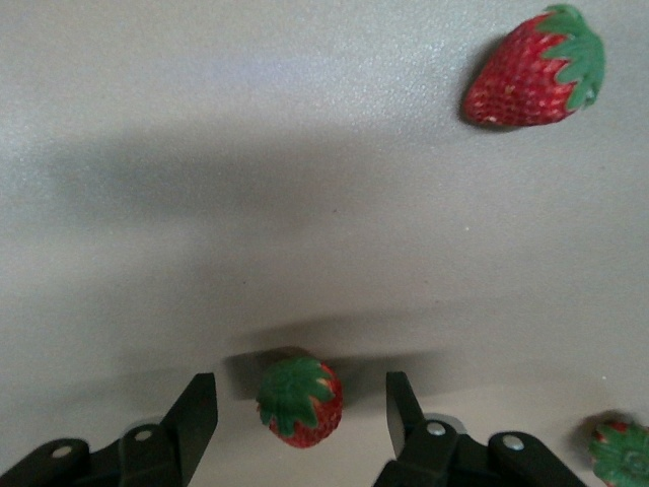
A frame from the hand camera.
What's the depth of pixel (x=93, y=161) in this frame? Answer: That's 13.3 cm.
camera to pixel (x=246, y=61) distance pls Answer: That's 12.5 cm.
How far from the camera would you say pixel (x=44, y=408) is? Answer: Maybe 16.4 cm.
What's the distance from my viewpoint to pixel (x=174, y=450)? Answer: It's 11.6 cm away.
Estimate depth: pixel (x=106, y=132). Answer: Close to 13.0 cm.
